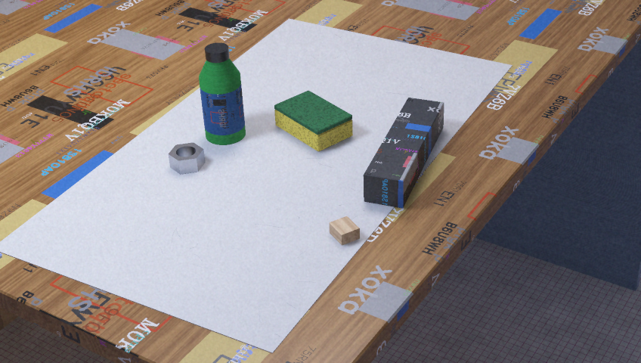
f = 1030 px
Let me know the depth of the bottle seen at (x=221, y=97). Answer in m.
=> 1.30 m
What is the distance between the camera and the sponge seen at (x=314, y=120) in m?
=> 1.32 m
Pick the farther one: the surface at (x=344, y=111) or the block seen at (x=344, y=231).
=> The surface at (x=344, y=111)
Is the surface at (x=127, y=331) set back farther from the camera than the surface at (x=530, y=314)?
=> No
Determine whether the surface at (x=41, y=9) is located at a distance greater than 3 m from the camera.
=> No
